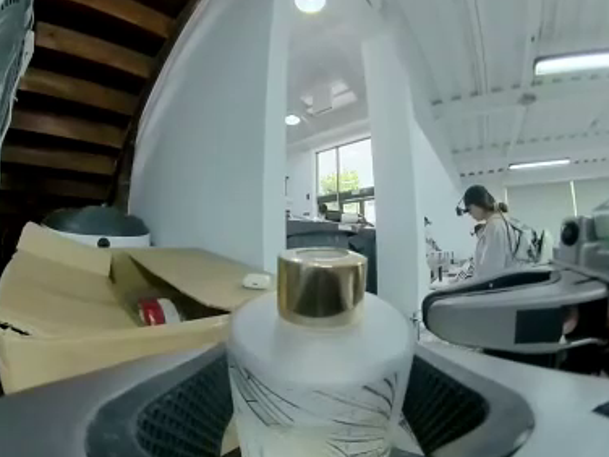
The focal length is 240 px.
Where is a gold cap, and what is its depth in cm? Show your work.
Position in the image: (318, 282)
Edges: (277, 287), (363, 287)
Size in pixels = 363 - 277 = 86 px
Real size ≈ 3.3 cm
Depth = focal length × real size / size in pixels = 240 × 3.3 / 86 = 9.2 cm
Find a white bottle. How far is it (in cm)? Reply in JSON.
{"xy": [318, 354], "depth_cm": 8.2}
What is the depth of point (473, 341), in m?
0.114
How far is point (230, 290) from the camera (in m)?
0.436
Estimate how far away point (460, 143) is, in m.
3.698
